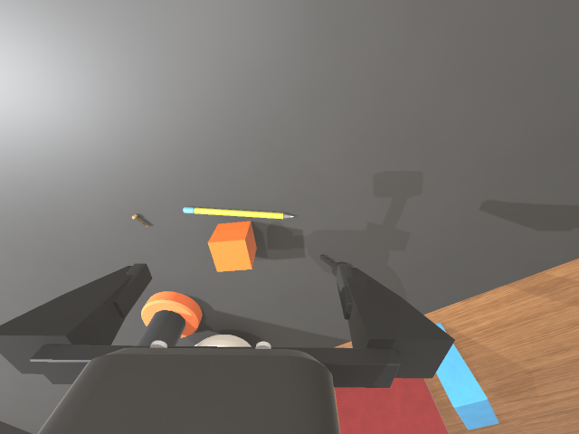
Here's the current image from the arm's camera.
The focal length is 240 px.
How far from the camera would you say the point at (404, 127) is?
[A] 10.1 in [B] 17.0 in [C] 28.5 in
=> [A]
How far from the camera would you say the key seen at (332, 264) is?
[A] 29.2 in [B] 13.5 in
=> [B]
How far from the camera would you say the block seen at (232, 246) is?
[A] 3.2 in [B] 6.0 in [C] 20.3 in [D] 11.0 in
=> [D]
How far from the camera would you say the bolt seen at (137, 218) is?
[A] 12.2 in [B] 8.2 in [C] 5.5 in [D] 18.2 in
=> [A]
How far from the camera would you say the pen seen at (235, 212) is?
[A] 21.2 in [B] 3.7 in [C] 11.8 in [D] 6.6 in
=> [C]
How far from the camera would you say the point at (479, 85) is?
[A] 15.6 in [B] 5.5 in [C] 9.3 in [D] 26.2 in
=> [C]
